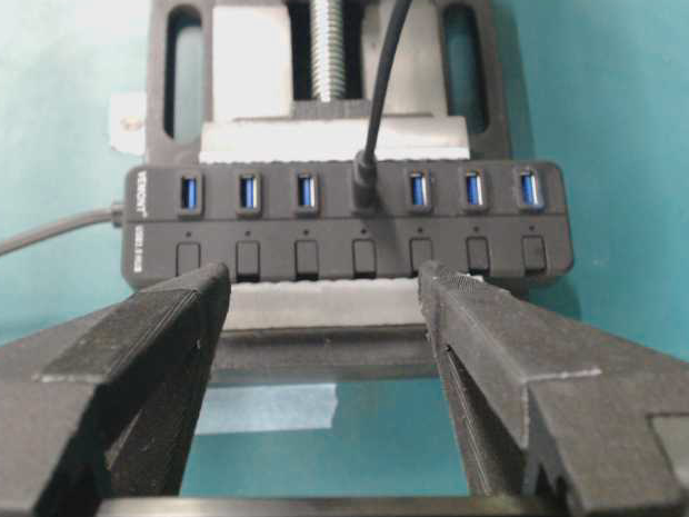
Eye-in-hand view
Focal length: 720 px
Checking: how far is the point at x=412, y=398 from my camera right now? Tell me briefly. The camera sees the point at x=412, y=398 at a depth of 29.9 centimetres.
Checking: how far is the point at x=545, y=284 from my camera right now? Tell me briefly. The camera sees the point at x=545, y=284 at a depth of 27.5 centimetres.
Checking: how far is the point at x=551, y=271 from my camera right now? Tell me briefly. The camera sees the point at x=551, y=271 at a depth of 26.0 centimetres.
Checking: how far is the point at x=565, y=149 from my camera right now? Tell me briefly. The camera sees the point at x=565, y=149 at a depth of 33.5 centimetres.
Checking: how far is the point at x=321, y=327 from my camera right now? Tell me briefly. The camera sees the point at x=321, y=327 at a depth of 25.0 centimetres.
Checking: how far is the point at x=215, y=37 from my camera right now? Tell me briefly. The camera sees the point at x=215, y=37 at a depth of 31.0 centimetres.
